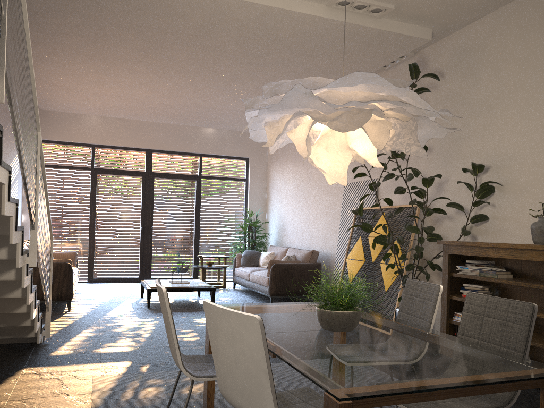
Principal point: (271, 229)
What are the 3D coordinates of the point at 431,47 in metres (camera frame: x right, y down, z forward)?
(1.95, -2.23, 5.74)

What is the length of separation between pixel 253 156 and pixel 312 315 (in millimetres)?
8508

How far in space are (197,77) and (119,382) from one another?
15.4ft

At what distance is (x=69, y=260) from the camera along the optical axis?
6635mm

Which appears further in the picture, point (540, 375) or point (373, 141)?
point (373, 141)

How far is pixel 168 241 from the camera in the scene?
34.4 ft

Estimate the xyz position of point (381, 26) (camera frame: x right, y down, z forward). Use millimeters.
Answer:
(1176, -2193, 5067)

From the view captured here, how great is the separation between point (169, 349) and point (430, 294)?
278 centimetres

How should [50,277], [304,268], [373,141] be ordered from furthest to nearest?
[304,268] → [50,277] → [373,141]

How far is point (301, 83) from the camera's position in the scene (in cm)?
205

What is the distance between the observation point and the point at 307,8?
4758 millimetres

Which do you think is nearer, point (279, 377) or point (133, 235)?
point (279, 377)

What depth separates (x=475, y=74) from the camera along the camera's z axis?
16.6 ft

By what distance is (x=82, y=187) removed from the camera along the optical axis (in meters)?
9.85

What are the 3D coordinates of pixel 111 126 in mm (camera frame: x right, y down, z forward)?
(-3367, -2180, 9889)

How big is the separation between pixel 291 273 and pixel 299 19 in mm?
4036

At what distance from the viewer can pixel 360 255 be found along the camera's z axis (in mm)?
6704

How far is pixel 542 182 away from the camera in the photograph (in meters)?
4.26

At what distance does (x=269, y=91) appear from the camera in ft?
6.73

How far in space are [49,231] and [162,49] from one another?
2.72 meters

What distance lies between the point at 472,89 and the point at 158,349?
429 cm

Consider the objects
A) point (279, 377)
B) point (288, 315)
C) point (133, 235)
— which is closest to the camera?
point (288, 315)

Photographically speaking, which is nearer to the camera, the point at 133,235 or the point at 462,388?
the point at 462,388
